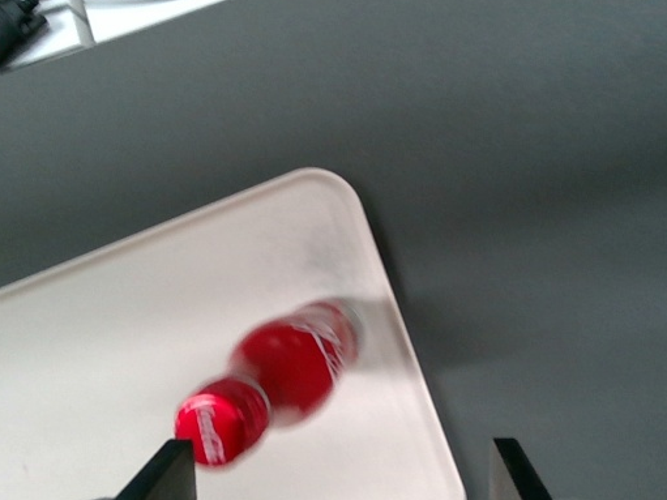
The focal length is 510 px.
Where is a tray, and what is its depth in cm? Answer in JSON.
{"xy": [73, 363], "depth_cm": 36.8}
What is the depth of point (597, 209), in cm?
32.5
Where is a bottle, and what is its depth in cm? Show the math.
Location: (286, 367)
Edges: (239, 343), (300, 420)
Apparent span = √((300 - 239)² + (420 - 343)²) = 98 px
Actual span ≈ 4.3 cm
Depth = focal length × actual span / apparent span = 510 × 4.3 / 98 = 22.4 cm
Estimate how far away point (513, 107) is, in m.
0.328
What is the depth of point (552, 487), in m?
0.336
